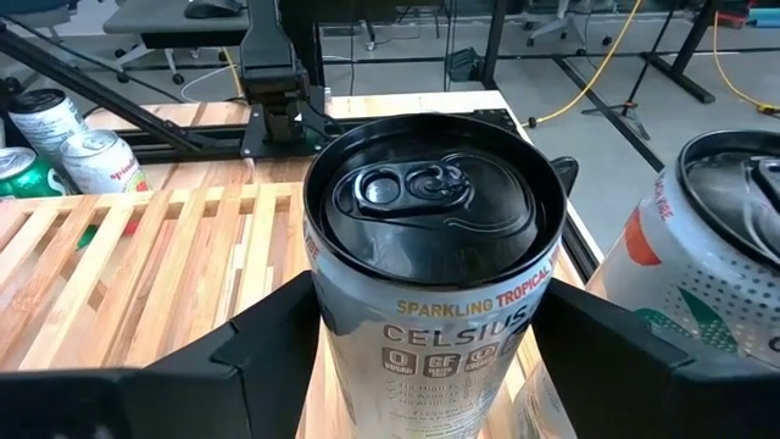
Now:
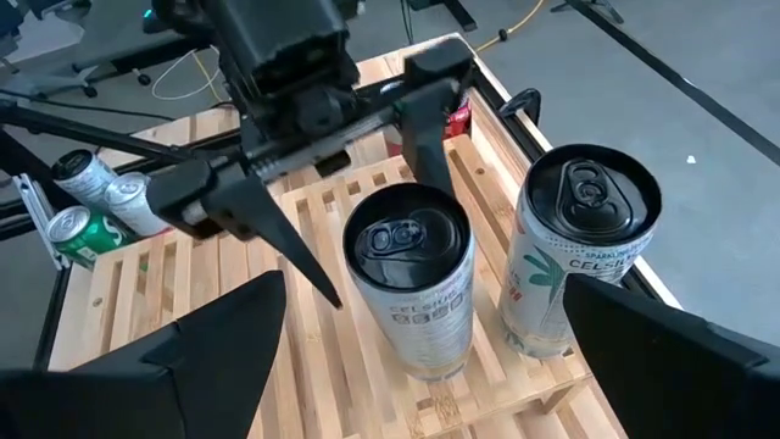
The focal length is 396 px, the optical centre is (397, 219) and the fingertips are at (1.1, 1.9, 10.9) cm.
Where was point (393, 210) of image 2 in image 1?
[411, 150]
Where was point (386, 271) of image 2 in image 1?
[381, 245]
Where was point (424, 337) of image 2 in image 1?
[420, 410]
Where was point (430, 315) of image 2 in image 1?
[454, 362]
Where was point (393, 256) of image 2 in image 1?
[399, 220]
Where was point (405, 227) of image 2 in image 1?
[433, 174]
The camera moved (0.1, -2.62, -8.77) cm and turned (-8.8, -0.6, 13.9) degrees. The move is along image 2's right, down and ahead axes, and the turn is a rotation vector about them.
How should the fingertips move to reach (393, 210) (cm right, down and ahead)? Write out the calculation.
Same point in image 1: (411, 150)
Lens distortion: small
With the camera's turn undone = (411, 150) rotated by (8.8, 0.6, -13.9) degrees = (391, 84)
Disparity in y = 84 − 210 = -126 px
Pixels from centre = 84 − 219 = -135 px
Depth = (focal length × move down − pixels from centre × move ahead) / disparity = (396 × (-2.62) − (-135) × (-8.77)) / (-126) = (-1037.52 − 1183.95) / (-126) = -2221.47 / (-126) = 17.6 cm
Right of the camera = (x − centre x) × depth / focal length = (393 − 397) × 17.6 / 396 = -0.2 cm
Down from the camera = (y − centre y) × depth / focal length = (210 − 219) × 17.6 / 396 = -0.4 cm
From the fingertips = (right, down, depth) − fingertips = (-0.2, -0.4, 17.6) − (1.1, 1.9, 10.9) = (-1.3, -2.3, 6.7) cm
Would the fingertips close on that exact spot? no
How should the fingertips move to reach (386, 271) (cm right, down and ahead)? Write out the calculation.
Same point in image 1: (381, 245)
Lens distortion: small
With the camera's turn undone = (381, 245) rotated by (8.8, 0.6, -13.9) degrees = (384, 187)
Disparity in y = 187 − 271 = -84 px
Pixels from centre = 187 − 219 = -32 px
Depth = (focal length × move down − pixels from centre × move ahead) / disparity = (396 × (-2.62) − (-32) × (-8.77)) / (-84) = (-1037.52 − 280.64) / (-84) = -1318.16 / (-84) = 15.7 cm
Right of the camera = (x − centre x) × depth / focal length = (386 − 397) × 15.7 / 396 = -0.4 cm
Down from the camera = (y − centre y) × depth / focal length = (271 − 219) × 15.7 / 396 = 2.1 cm
From the fingertips = (right, down, depth) − fingertips = (-0.4, 2.1, 15.7) − (1.1, 1.9, 10.9) = (-1.5, 0.2, 4.8) cm
Would the fingertips close on that exact spot? no
